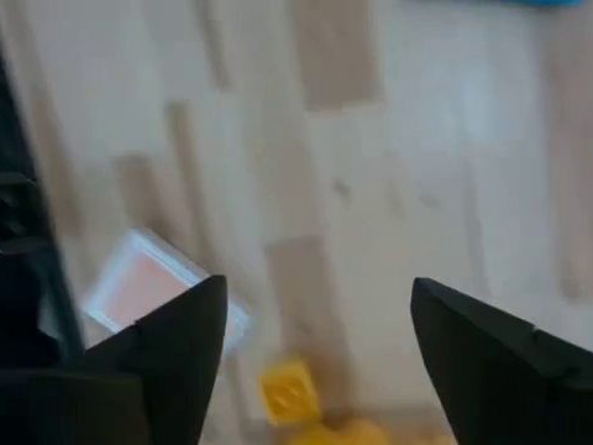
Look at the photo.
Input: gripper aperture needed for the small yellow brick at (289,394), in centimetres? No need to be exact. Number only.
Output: 3
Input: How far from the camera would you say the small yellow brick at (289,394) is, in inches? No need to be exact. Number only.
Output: 10
